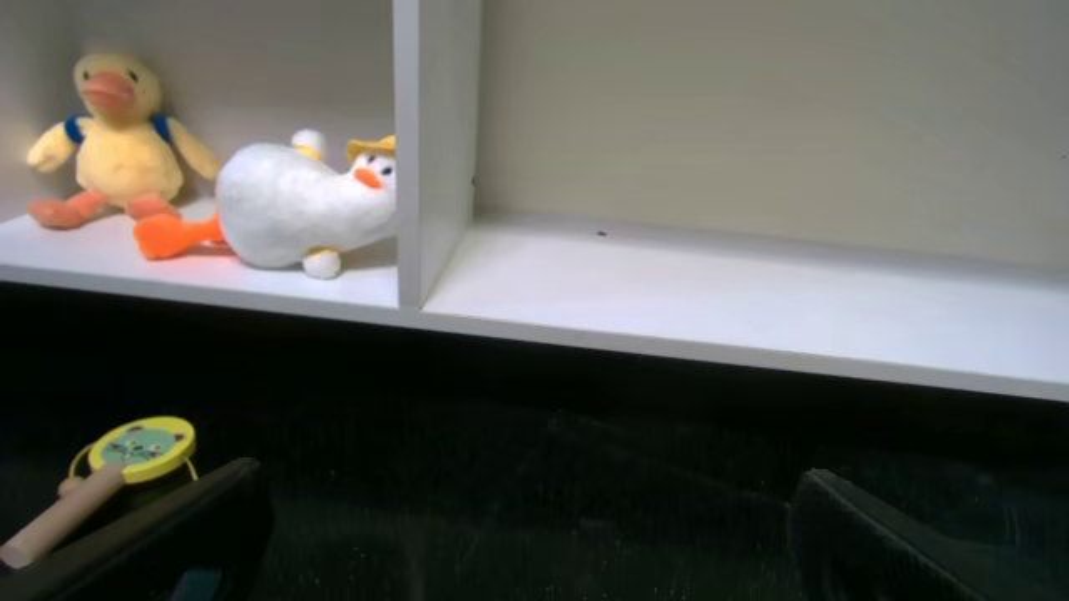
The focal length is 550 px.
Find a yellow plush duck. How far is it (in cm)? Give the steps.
Position in the image: (124, 136)
Endpoints: (119, 56), (124, 210)
Size in pixels = sqrt((124 - 119)^2 + (210 - 56)^2) = 154 px
Actual size: about 11.0 cm
Distance = focal length * actual size / size in pixels = 550 * 11.0 / 154 = 39.3 cm
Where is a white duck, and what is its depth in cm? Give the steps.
Position in the image: (303, 211)
Endpoints: (262, 266), (272, 143)
Size in pixels = sqrt((272 - 262)^2 + (266 - 143)^2) = 123 px
Actual size: about 7.4 cm
Distance = focal length * actual size / size in pixels = 550 * 7.4 / 123 = 33.1 cm
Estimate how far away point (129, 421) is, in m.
0.32
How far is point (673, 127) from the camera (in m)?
0.45
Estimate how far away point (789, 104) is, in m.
0.44
